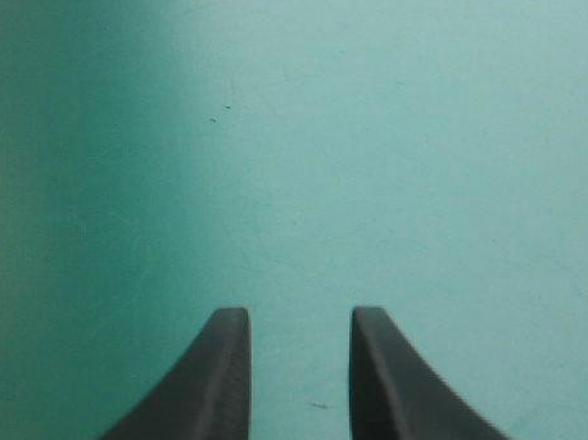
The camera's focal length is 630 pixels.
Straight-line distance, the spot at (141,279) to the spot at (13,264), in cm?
6.7 cm
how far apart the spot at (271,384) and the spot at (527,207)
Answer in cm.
17.9 cm
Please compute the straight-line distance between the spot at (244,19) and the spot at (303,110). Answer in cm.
8.6 cm
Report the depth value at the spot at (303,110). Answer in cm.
39.2 cm
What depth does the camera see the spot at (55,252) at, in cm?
34.0 cm
